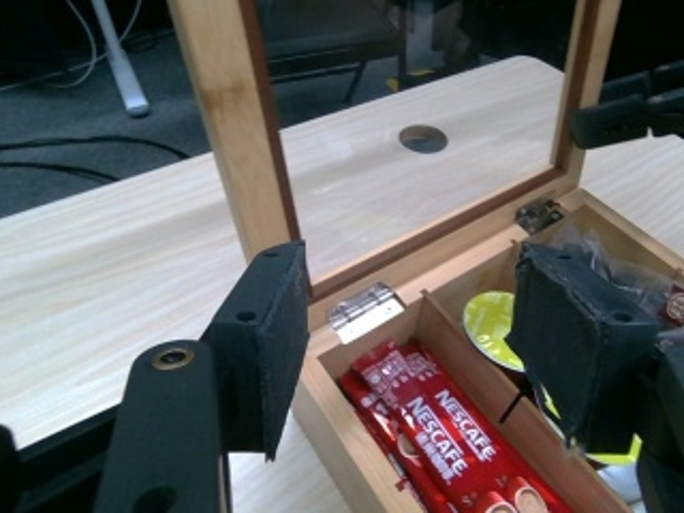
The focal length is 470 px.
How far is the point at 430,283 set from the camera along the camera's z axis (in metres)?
0.251

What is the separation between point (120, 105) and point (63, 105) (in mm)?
184

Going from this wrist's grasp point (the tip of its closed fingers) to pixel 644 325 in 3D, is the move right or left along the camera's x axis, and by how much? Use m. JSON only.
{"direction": "right", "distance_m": 0.029}

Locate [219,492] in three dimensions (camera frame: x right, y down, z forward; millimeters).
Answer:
(-12, 24, 48)

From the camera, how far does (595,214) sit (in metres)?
0.292

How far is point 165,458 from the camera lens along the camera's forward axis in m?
0.052

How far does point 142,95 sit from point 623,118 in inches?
65.90

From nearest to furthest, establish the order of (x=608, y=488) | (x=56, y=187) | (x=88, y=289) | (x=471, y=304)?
(x=608, y=488)
(x=471, y=304)
(x=88, y=289)
(x=56, y=187)

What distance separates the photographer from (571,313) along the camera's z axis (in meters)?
0.078

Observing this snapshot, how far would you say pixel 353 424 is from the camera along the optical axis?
19.8 centimetres

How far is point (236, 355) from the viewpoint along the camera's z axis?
2.92 inches

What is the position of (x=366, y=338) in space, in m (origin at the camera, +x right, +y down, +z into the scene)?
(0.013, 0.042, 0.238)

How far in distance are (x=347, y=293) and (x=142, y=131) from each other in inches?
59.54

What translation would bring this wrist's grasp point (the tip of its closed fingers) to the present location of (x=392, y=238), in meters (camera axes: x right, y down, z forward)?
(0.009, -0.017, 0.132)

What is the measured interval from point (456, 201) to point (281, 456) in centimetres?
17.4

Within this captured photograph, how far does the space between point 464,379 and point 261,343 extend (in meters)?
0.192

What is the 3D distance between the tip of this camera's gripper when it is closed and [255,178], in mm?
94

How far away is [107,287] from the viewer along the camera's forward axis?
1.110 feet

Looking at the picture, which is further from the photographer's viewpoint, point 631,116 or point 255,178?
point 631,116

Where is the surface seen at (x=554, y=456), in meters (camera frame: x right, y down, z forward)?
(0.095, 0.089, 0.199)

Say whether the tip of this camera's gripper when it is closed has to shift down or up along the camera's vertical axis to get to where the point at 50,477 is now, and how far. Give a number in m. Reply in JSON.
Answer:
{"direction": "down", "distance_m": 0.021}

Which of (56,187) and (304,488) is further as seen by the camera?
(56,187)

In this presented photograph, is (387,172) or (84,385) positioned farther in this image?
(84,385)

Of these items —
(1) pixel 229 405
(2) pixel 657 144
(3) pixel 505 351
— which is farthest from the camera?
(2) pixel 657 144

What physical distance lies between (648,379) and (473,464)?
15.3 centimetres

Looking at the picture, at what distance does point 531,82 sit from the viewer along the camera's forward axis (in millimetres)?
268

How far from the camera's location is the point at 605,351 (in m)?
0.069
